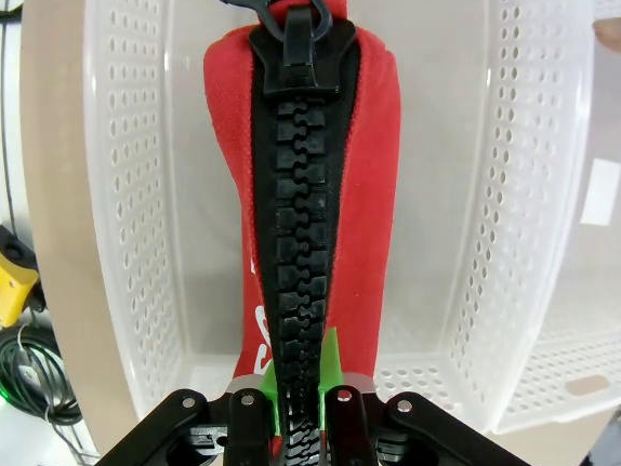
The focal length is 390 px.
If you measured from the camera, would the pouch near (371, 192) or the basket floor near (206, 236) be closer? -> The pouch is nearer.
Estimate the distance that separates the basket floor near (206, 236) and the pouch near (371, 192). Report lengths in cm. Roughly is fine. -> Close to 12 centimetres.
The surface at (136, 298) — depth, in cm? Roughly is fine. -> Approximately 18 centimetres.
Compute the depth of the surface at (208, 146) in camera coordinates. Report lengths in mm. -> The surface at (208, 146) sits about 210 millimetres away.
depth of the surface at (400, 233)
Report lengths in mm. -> 236 millimetres.
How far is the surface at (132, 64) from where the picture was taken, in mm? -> The camera is 154 millimetres from the surface at (132, 64).
